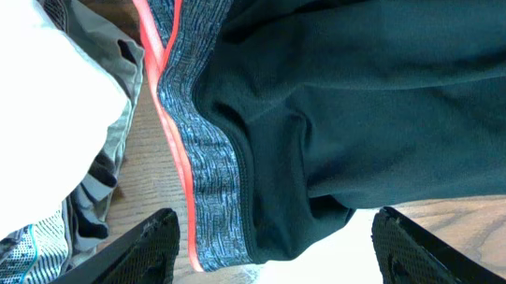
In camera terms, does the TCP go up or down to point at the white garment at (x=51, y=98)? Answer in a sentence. In the camera picture, the vertical way to aim at the white garment at (x=51, y=98) is up.
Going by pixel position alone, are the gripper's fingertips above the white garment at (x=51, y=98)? No.
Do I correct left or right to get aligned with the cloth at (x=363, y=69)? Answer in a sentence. Measured against the claw, the cloth at (x=363, y=69) lies right.
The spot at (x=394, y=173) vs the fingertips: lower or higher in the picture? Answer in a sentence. The spot at (x=394, y=173) is higher in the picture.
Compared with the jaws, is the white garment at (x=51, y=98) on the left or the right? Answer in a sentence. In the photo, the white garment at (x=51, y=98) is found to the left of the gripper.
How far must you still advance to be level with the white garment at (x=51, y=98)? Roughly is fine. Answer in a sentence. The forward offset of the white garment at (x=51, y=98) from the gripper's fingertips along the gripper's axis is 0.05m.
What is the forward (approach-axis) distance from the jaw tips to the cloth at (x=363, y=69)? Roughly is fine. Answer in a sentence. The approach depth from the fingertips to the cloth at (x=363, y=69) is about 0.13m.
